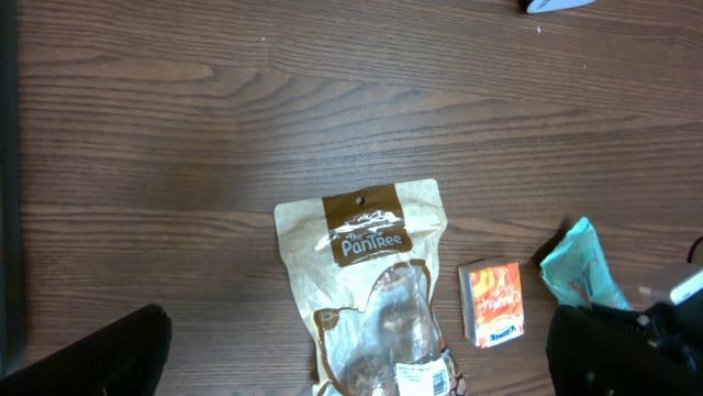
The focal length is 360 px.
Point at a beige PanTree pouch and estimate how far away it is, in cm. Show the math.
Pixel: (357, 237)
Edges: (296, 305), (433, 288)
Apparent size = sqrt((433 - 296)^2 + (305 - 288)^2) = 138 px
Real size: about 12.5 cm
Depth = focal length * real size / apparent size = 360 * 12.5 / 138 = 32.6 cm
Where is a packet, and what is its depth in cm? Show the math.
Pixel: (489, 276)
Edges: (487, 260), (496, 344)
Apparent size = sqrt((496 - 487)^2 + (344 - 260)^2) = 84 px
Real size: about 7.9 cm
Depth = focal length * real size / apparent size = 360 * 7.9 / 84 = 33.9 cm
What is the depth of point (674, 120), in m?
0.396
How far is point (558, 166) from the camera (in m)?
0.369
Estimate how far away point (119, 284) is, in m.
0.294
